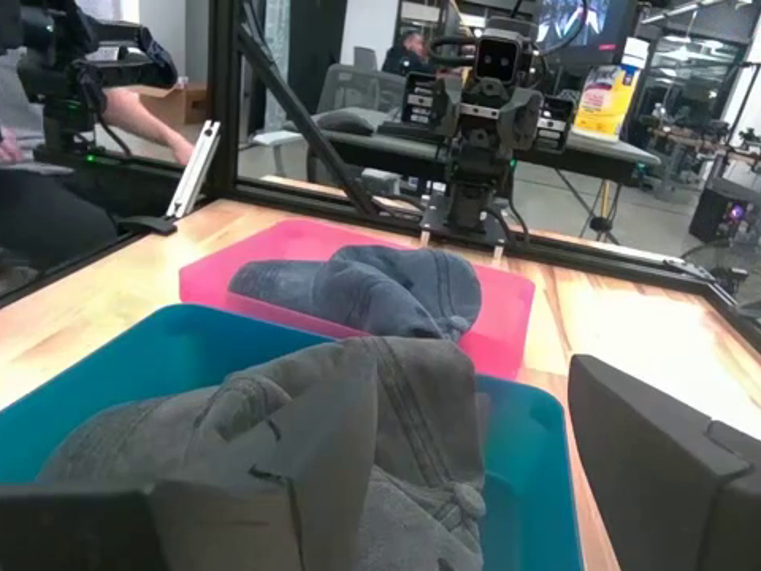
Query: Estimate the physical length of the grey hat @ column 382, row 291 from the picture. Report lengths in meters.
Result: 0.190
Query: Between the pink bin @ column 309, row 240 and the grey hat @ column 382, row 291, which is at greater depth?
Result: pink bin
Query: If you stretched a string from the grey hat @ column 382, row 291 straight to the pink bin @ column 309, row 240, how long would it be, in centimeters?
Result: 17.7
